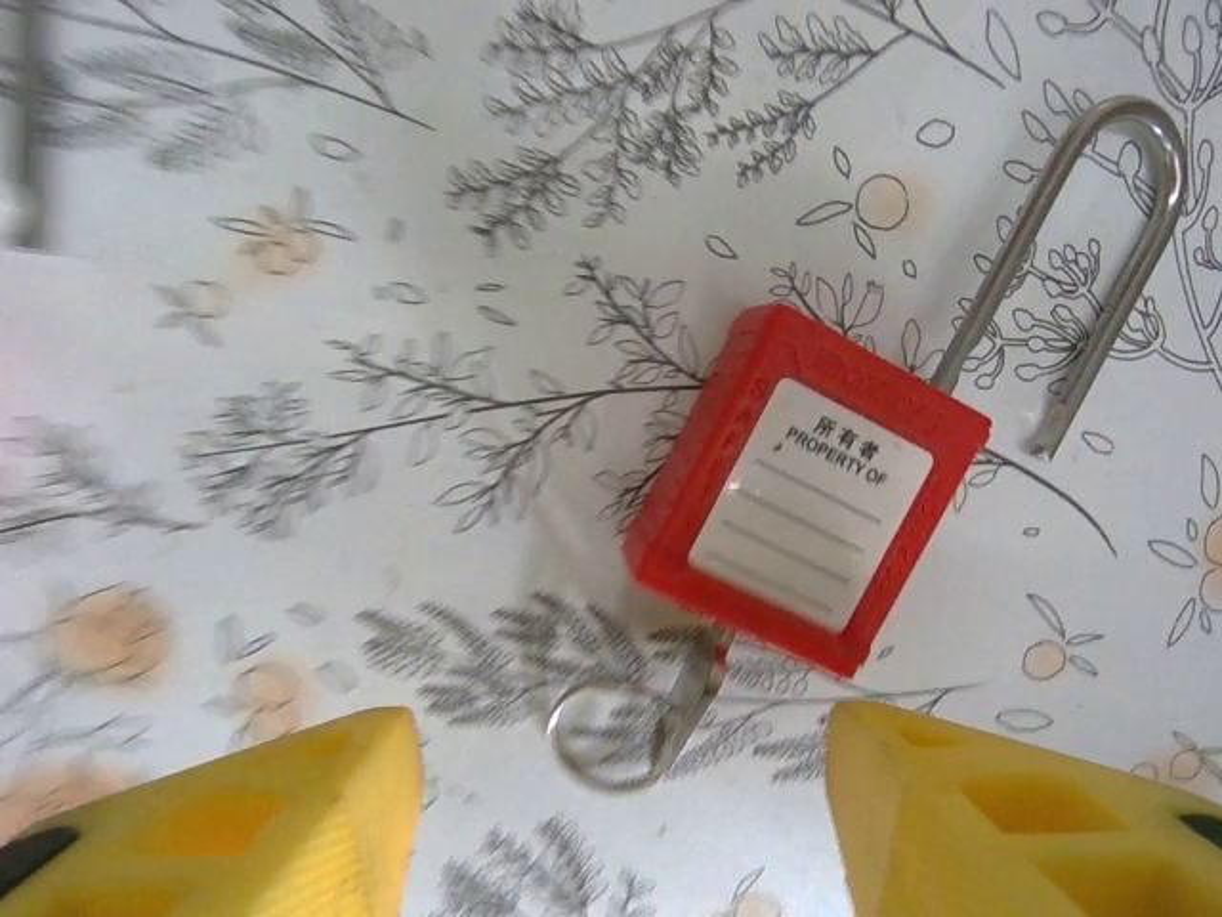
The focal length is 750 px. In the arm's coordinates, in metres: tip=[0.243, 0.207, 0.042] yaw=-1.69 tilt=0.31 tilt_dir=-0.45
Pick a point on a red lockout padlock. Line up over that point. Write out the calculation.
Red lockout padlock: at (816, 467)
Spot straight below the gripper: (600, 634)
Gap right in the picture ≈ 0.030 m
Gap up in the picture ≈ 0.031 m
Picture right, in the arm's axes = (cos(yaw), sin(yaw)) = (cos(-1.69), sin(-1.69)) = (-0.119, -0.993)
Picture up, in the arm's axes = (-sin(yaw), cos(yaw)) = (0.993, -0.119)
Move = gap right × picture right + gap up × picture up = 0.030 × (-0.119, -0.993) + 0.031 × (0.993, -0.119) = (0.027, -0.033) m
Goal = tip + move = (0.243, 0.207) + (0.027, -0.033) = (0.270, 0.174) m
Distance to move = √(0.027² + (-0.033)²) = 0.043 m
Lined up before the move (within 0.02 m)? 0.043 ≥ 0.02, so no
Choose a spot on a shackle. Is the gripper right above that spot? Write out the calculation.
Shackle: at (1156, 128)
Spot straight below the gripper: (600, 634)
Gap right in the picture ≈ 0.095 m
Gap up in the picture ≈ 0.084 m
Picture right, in the arm's axes = (cos(yaw), sin(yaw)) = (cos(-1.69), sin(-1.69)) = (-0.119, -0.993)
Picture up, in the arm's axes = (-sin(yaw), cos(yaw)) = (0.993, -0.119)
Move = gap right × picture right + gap up × picture up = 0.095 × (-0.119, -0.993) + 0.084 × (0.993, -0.119) = (0.072, -0.104) m
Goal = tip + move = (0.243, 0.207) + (0.072, -0.104) = (0.315, 0.103) m
Distance to move = √(0.072² + (-0.104)²) = 0.126 m
Lined up (within 0.02 m)? 0.126 ≥ 0.02, so no
